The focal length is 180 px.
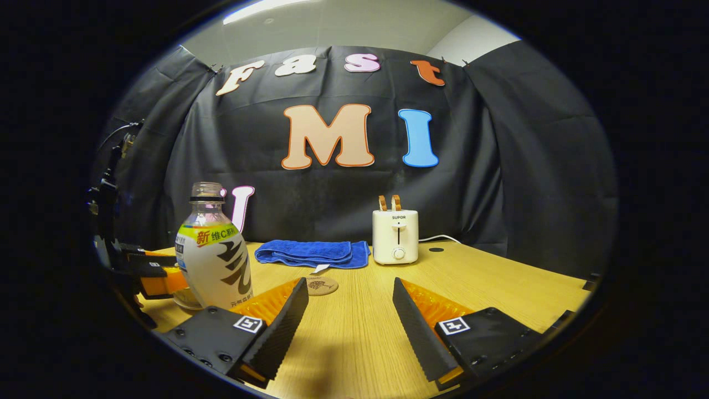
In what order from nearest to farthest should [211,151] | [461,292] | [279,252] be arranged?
1. [461,292]
2. [279,252]
3. [211,151]

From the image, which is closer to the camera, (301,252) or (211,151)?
(301,252)

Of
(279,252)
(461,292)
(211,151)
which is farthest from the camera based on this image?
(211,151)

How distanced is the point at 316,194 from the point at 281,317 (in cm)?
62.9

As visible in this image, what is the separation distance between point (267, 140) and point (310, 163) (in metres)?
0.236

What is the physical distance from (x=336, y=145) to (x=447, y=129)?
519 millimetres

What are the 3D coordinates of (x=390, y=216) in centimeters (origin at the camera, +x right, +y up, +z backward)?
(9.0, -3.9, -45.3)

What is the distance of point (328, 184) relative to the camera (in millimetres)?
681

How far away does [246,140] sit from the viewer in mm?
639

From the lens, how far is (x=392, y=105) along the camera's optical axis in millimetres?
672

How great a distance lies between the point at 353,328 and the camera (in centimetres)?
19.6

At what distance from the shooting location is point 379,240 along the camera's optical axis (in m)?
0.465

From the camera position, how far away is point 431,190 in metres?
0.672

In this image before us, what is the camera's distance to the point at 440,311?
0.085m

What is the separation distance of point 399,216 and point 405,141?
1.361 feet

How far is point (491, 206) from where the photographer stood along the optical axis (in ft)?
2.211

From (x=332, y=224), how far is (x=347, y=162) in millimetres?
285

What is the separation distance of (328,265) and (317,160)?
456 mm

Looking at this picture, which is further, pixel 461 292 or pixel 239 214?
pixel 239 214

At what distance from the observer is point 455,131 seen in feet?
2.185

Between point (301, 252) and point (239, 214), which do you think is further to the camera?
point (239, 214)

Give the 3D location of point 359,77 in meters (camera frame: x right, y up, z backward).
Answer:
(0.020, 0.727, -0.675)

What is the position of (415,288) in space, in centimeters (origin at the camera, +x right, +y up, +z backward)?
(4.7, -7.6, -11.9)
